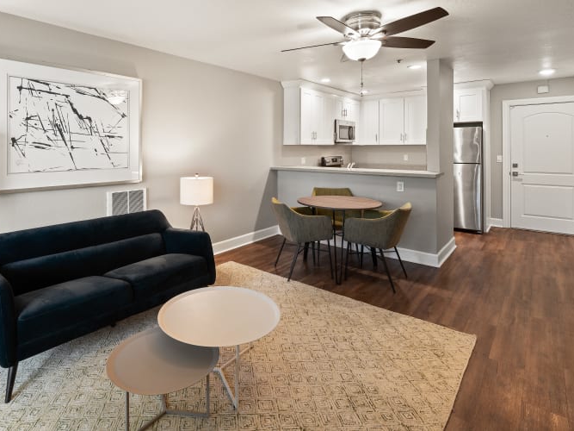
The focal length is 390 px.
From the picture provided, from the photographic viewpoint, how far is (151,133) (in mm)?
3886

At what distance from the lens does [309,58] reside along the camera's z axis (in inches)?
173

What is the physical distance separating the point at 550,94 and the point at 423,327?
490 cm

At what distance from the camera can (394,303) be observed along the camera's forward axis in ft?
11.5

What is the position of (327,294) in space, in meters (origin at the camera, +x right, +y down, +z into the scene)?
(0.35, 0.73, 3.64)

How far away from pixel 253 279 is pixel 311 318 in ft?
3.34

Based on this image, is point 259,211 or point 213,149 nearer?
point 213,149

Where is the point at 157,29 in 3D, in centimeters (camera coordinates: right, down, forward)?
(-113, -161, 322)

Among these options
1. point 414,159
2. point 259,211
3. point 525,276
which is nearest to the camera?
point 525,276

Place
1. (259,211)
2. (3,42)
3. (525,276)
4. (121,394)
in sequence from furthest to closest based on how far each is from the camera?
(259,211)
(525,276)
(3,42)
(121,394)

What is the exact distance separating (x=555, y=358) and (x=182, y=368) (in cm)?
237

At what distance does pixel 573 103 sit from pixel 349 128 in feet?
10.1

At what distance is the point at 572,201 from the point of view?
6.19m

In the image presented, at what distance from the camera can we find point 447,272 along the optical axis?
4.42 meters

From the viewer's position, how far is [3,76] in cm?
262

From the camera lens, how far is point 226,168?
16.3 feet

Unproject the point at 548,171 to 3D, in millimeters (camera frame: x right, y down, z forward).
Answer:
(3840, -647, 6306)

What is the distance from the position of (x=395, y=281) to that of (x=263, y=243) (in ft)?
6.61

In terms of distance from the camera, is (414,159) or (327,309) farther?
(414,159)

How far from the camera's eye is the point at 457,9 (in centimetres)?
304

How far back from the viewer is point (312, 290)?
12.3 ft

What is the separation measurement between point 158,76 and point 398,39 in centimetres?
235

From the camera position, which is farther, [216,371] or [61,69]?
[61,69]
